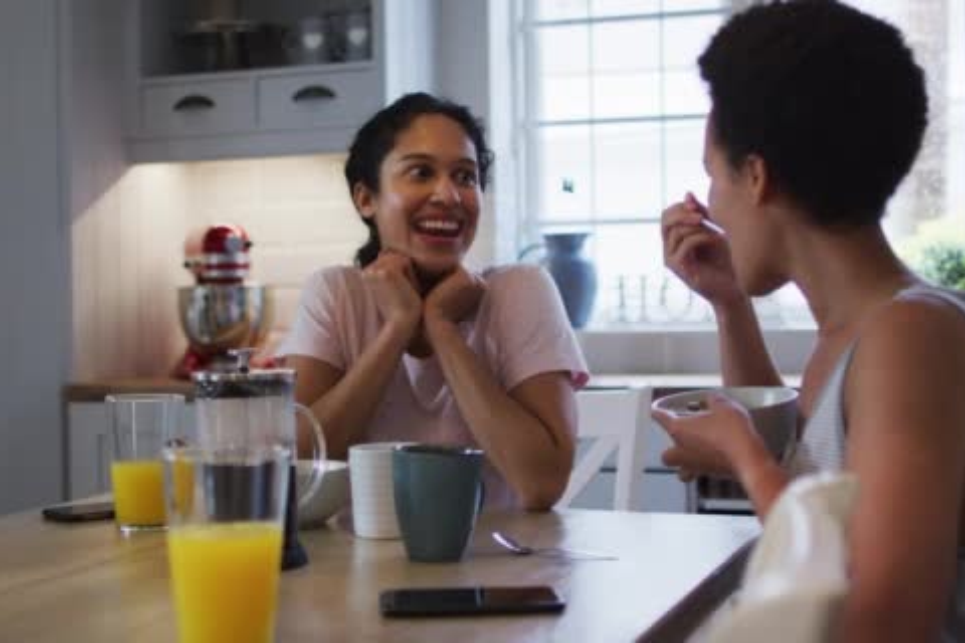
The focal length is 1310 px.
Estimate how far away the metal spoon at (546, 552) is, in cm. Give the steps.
Edges: (490, 534), (616, 560)
True size across the line of sight ≈ 12.4 cm
Size in pixels = √((616 − 490)² + (560 − 534)²) = 129 px
Distance = focal length × true size ÷ size in pixels = 1310 × 12.4 ÷ 129 = 125.9 cm
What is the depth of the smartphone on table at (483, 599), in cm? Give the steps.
Edges: (379, 603), (562, 598)
True size across the line of sight ≈ 14.4 cm
Size in pixels = √((562 − 379)² + (603 − 598)²) = 183 px
Distance = focal length × true size ÷ size in pixels = 1310 × 14.4 ÷ 183 = 103.1 cm
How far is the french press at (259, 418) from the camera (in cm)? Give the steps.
Edges: (270, 368), (284, 571)
True size across the line of sight ≈ 18.2 cm
Size in pixels = √((284 − 270)² + (571 − 368)²) = 203 px
Distance = focal length × true size ÷ size in pixels = 1310 × 18.2 ÷ 203 = 117.4 cm
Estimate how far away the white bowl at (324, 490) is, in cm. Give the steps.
Edges: (309, 460), (309, 529)
True size across the line of sight ≈ 7.5 cm
Size in pixels = 529 − 460 = 69 px
Distance = focal length × true size ÷ size in pixels = 1310 × 7.5 ÷ 69 = 142.4 cm
